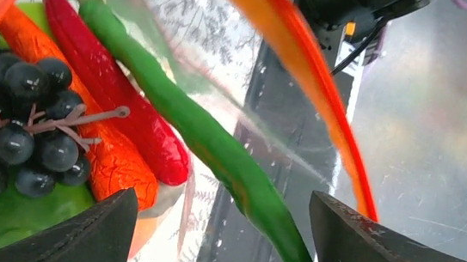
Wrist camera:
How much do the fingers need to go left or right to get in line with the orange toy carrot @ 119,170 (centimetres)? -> 5.8 centimeters left.
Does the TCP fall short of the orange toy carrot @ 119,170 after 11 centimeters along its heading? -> No.
